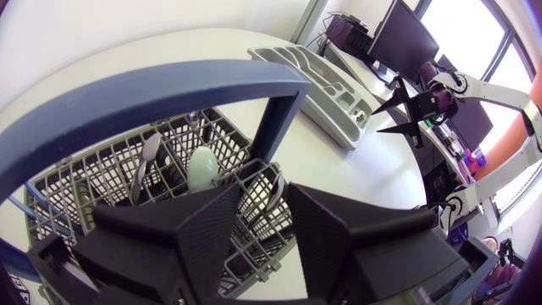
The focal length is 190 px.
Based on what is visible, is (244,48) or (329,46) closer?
(244,48)

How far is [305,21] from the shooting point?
0.749m

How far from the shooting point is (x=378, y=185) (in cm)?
38.2

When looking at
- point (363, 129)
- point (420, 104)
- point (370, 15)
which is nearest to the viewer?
point (420, 104)

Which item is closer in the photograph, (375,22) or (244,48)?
(244,48)

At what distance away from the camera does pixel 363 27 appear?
3.329 feet

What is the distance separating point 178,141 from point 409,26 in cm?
136.2

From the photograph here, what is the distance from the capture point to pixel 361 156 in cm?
42.5

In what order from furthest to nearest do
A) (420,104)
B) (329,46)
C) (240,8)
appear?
(329,46) → (240,8) → (420,104)

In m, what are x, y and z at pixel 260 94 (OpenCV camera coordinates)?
(-0.001, -0.016, 0.071)

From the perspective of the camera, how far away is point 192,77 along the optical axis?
0.158ft

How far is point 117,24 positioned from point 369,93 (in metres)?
0.990

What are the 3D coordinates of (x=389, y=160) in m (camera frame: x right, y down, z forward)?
(0.368, 0.065, 0.467)

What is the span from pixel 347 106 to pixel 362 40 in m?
0.866

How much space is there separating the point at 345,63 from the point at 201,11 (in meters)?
0.813

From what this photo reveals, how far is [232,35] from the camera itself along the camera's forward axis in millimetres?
638

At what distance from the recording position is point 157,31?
49.6 cm

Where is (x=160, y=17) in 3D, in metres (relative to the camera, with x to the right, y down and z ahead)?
(-0.328, -0.387, 0.461)

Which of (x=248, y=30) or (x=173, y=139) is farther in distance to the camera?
(x=248, y=30)

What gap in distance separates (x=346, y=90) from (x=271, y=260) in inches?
21.65

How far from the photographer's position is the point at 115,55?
361 mm

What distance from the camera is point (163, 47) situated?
44.4cm

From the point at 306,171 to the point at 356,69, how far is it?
0.904 meters
